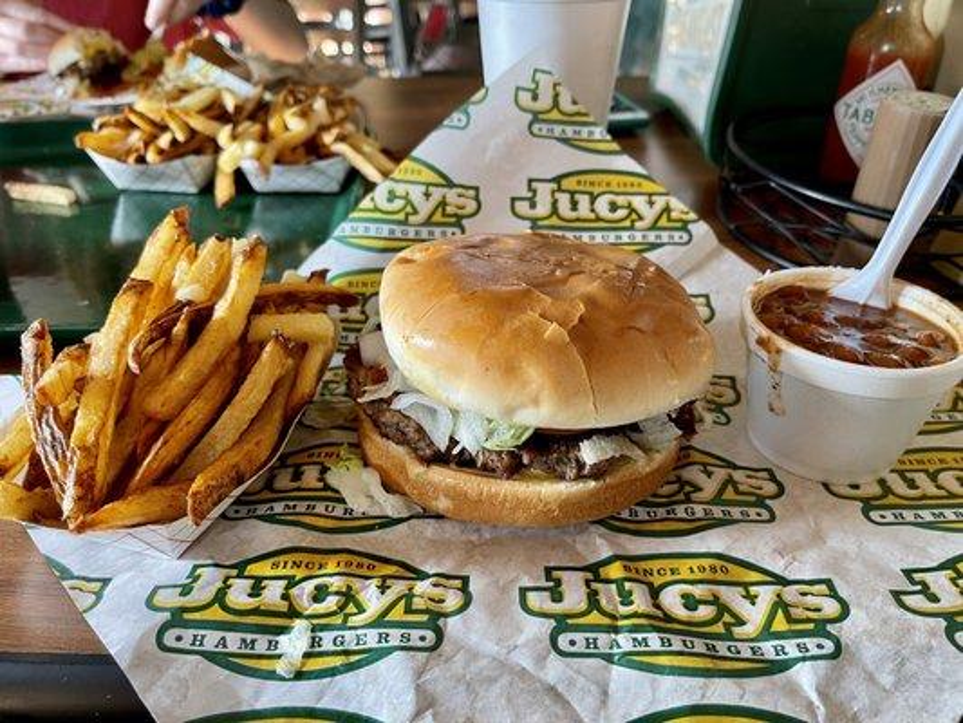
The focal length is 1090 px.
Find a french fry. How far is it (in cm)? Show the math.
Location: (102, 402)
Opposite edges: (73, 525), (130, 279)
Apparent size = √((130 - 73)² + (525 - 279)²) = 253 px
Real size ≈ 7.6 cm
Depth = focal length × real size / apparent size = 1090 × 7.6 / 253 = 32.7 cm
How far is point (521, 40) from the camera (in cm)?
53.7
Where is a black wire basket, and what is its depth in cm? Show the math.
Location: (819, 206)
Opposite edges: (723, 159), (962, 272)
Apparent size = √((962 - 723)² + (272 - 159)²) = 264 px
Real size ≈ 12.9 cm
Depth = focal length × real size / apparent size = 1090 × 12.9 / 264 = 53.3 cm
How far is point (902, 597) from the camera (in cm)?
34.2
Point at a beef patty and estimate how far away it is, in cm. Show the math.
Location: (490, 460)
Opposite edges: (353, 398), (689, 434)
Apparent size = √((689 - 353)² + (434 - 398)²) = 338 px
Real size ≈ 11.3 cm
Depth = focal length × real size / apparent size = 1090 × 11.3 / 338 = 36.4 cm
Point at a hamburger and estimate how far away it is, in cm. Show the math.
Location: (526, 378)
Opposite edges: (349, 385), (710, 367)
Apparent size = √((710 - 349)² + (385 - 367)²) = 361 px
Real size ≈ 12.0 cm
Depth = focal length × real size / apparent size = 1090 × 12.0 / 361 = 36.2 cm
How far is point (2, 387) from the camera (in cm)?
40.6
